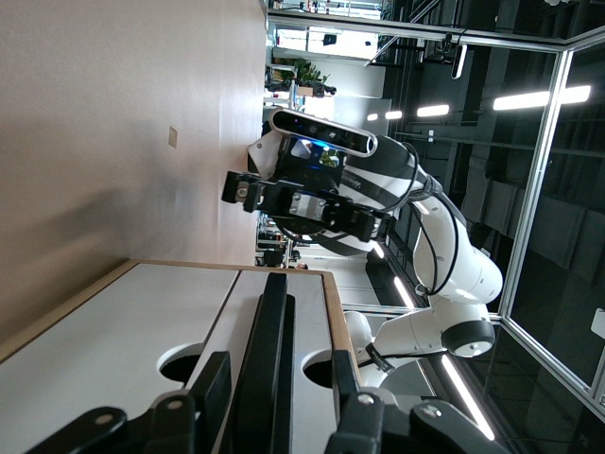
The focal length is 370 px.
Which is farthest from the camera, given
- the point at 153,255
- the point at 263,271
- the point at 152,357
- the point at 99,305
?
the point at 153,255

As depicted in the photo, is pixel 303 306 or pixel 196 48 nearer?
pixel 303 306

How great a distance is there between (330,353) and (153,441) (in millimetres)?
154

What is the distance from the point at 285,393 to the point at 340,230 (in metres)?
0.189

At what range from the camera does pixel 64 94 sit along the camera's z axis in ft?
0.823

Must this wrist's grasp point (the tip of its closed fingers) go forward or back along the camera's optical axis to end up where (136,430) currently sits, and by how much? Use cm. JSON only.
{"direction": "back", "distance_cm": 5.5}

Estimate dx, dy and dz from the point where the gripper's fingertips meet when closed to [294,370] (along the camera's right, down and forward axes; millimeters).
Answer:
(4, 17, 43)

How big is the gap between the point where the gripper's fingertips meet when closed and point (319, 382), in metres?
0.051

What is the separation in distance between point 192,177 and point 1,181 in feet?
1.229

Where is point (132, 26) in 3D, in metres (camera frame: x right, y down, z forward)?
(-0.162, -0.192, 0.341)

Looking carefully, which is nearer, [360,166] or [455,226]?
[360,166]

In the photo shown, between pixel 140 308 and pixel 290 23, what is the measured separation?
4.506 ft

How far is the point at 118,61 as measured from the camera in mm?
320

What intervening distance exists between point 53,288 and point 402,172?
0.334 m

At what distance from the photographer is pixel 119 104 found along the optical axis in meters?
0.328

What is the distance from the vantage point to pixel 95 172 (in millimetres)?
297

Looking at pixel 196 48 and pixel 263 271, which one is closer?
pixel 263 271

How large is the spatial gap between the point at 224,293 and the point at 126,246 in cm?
13.0

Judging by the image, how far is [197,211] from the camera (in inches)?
24.45

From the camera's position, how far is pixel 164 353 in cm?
22.0

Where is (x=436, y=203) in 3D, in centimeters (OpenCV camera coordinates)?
(19.8, -4.1, 55.5)

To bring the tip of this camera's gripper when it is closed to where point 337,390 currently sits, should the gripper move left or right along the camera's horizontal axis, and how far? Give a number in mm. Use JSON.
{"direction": "right", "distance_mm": 22}

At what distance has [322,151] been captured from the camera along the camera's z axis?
0.354 metres

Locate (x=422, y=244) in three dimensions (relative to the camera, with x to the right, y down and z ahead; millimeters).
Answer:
(195, 22, 612)

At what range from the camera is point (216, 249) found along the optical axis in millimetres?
795

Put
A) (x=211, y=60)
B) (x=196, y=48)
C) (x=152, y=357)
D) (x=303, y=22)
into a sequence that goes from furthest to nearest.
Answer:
(x=303, y=22), (x=211, y=60), (x=196, y=48), (x=152, y=357)

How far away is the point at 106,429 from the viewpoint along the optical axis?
102 millimetres
